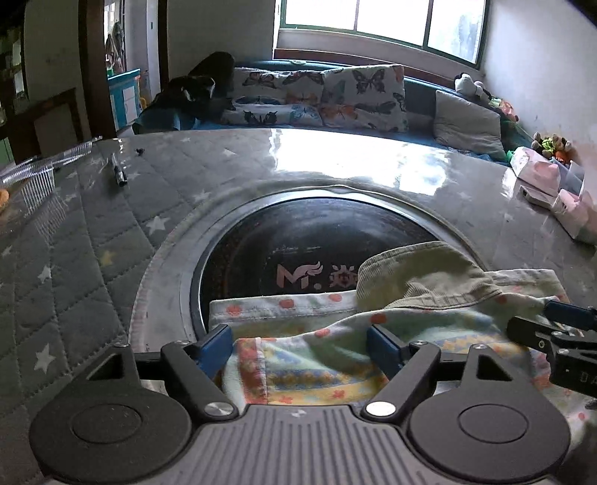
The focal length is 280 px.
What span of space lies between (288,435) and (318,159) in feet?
1.189

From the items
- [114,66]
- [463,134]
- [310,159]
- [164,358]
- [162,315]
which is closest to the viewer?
[164,358]

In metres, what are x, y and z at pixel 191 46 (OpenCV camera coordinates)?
(-0.783, -1.552, 1.414)

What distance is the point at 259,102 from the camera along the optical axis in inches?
59.11

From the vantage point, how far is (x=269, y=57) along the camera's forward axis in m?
1.560

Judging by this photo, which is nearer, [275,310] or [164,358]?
[164,358]

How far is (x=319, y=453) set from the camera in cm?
4.7

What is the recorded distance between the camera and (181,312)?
17.8cm

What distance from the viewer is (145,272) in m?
0.199

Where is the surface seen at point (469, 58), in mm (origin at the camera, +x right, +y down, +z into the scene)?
(1795, -2190, 1921)

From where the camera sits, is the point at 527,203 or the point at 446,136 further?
the point at 446,136

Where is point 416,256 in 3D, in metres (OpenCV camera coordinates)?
(0.092, -0.006, 0.208)

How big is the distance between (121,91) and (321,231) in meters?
3.494

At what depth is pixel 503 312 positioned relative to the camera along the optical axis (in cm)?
16.8

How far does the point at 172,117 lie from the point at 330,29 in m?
1.920

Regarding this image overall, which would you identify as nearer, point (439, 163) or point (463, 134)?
point (439, 163)

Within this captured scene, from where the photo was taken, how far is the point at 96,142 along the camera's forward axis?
41.2 cm

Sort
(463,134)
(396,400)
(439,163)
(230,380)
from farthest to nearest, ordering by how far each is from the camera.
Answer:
(463,134)
(439,163)
(230,380)
(396,400)

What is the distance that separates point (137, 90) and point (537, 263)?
4018mm

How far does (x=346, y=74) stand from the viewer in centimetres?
146.5

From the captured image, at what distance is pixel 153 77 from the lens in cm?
281.4

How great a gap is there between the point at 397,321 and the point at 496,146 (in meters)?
2.118

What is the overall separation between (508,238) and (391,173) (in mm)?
183
